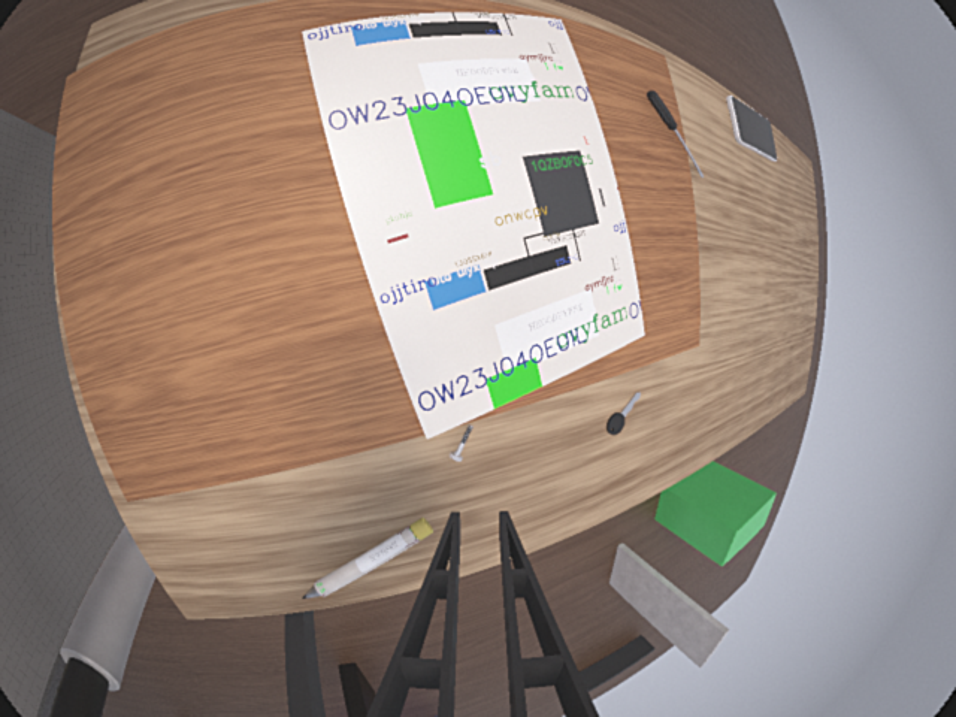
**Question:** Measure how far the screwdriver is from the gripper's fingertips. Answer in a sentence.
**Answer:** The screwdriver lies roughly 14.4 in from the fingertips.

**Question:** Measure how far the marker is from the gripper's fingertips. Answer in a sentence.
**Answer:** The marker lies roughly 7.3 in from the fingertips.

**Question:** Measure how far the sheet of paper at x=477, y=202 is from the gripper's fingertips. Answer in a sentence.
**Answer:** The sheet of paper lies roughly 7.6 in from the fingertips.

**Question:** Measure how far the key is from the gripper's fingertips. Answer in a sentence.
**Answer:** The key lies roughly 9.6 in from the fingertips.

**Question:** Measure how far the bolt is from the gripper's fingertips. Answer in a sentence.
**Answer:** The bolt lies roughly 5.7 in from the fingertips.

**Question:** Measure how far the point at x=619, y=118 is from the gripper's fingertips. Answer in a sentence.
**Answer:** The point at x=619, y=118 lies roughly 12.6 in from the fingertips.

